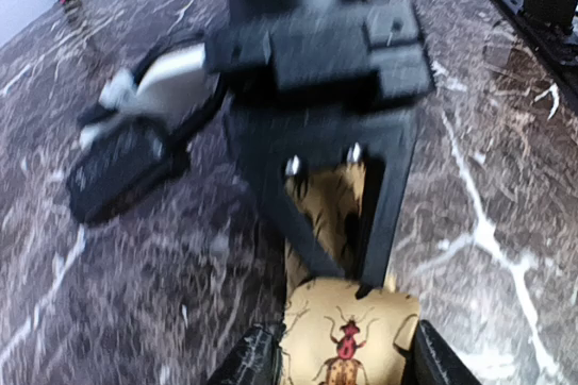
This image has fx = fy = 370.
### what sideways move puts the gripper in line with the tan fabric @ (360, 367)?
Estimate: 0.5 cm right.

